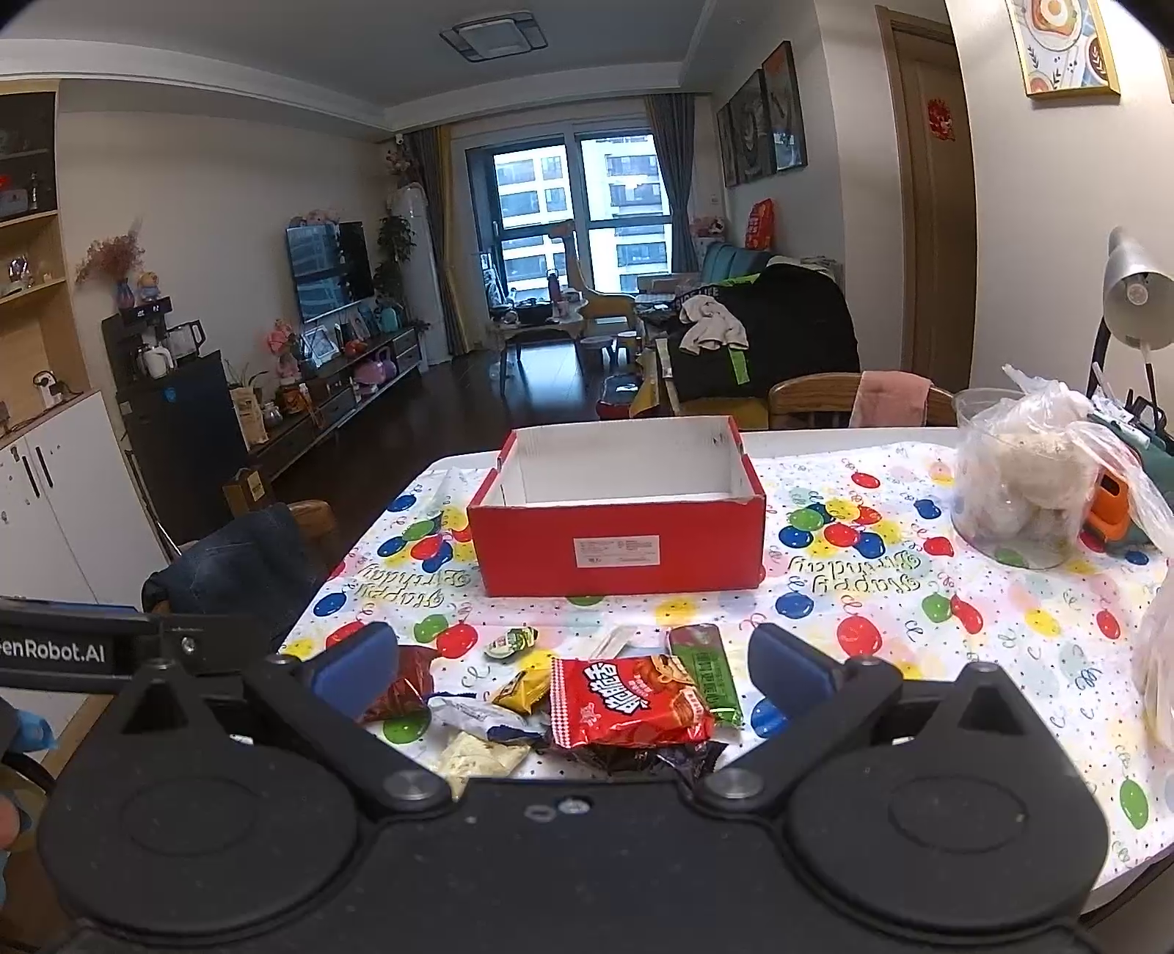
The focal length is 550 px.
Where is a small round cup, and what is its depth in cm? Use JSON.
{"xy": [511, 643], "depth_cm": 48.3}
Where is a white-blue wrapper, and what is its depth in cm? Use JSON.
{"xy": [478, 716], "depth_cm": 36.9}
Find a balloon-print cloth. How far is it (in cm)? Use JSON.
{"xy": [881, 610], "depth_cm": 46.5}
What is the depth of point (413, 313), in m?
4.68
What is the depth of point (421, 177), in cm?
434.9
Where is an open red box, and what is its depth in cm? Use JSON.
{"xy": [617, 547], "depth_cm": 51.9}
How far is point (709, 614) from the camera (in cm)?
50.6
